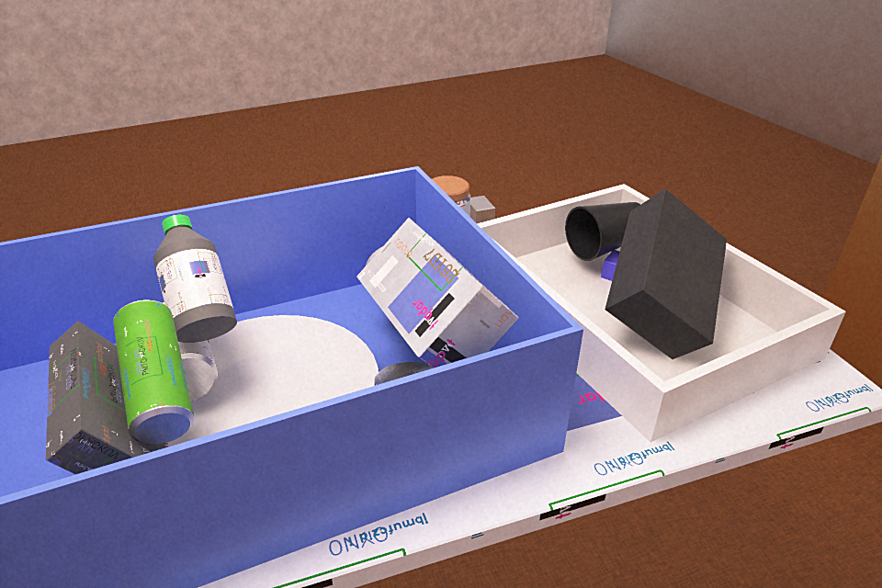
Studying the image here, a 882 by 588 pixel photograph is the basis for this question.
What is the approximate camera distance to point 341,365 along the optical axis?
32.65 inches

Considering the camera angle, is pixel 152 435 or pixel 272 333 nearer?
pixel 152 435

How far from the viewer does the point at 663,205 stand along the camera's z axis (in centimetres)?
86.4

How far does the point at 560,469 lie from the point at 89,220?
295.7cm

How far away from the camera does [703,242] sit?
0.878 metres

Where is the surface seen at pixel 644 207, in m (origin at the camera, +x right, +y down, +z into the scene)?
(0.273, -0.116, 0.902)

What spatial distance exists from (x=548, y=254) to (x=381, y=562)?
58.5 cm

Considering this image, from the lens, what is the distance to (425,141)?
3.833m

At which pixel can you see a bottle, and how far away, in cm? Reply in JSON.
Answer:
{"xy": [193, 283], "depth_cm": 70.4}

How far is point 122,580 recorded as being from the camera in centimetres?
55.7

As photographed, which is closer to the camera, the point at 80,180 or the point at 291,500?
the point at 291,500

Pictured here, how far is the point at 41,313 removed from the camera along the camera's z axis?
813 mm

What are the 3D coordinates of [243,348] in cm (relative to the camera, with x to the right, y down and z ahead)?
(-25.0, 6.9, 85.5)

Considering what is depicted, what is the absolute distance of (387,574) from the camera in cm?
63.9

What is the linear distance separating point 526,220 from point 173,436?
0.613m

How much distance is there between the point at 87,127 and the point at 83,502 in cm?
398.9

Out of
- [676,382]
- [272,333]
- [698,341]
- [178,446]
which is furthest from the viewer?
[272,333]

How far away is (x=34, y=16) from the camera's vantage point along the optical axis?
3502mm
